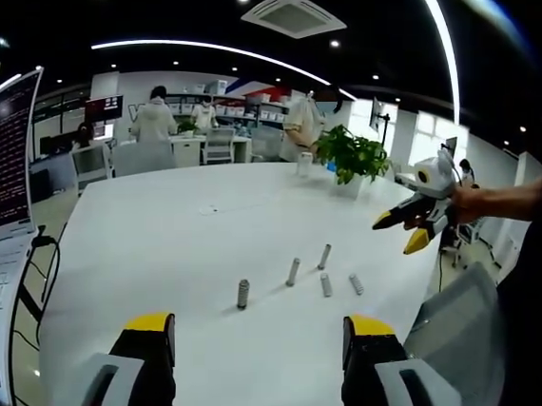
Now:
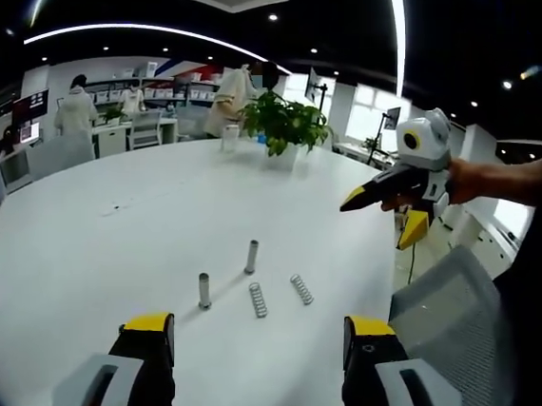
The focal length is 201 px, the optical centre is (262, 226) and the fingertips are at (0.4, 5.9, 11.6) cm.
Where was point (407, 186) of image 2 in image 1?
[423, 211]
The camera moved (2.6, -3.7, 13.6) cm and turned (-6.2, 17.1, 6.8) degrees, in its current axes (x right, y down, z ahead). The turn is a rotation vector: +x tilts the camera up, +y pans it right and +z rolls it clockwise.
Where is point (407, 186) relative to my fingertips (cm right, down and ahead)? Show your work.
Same point in image 1: (423, 211)
Lens distortion: too large to triangulate
Depth ≈ 22.7 cm
Right of the camera ≈ 20.6 cm
Down from the camera ≈ -5.6 cm
From the fingertips = (right, down, depth) − fingertips = (20.6, -5.6, 22.7) − (0.4, 5.9, 11.6) = (20.2, -11.5, 11.1) cm
Would closing now pinch that exact spot? no
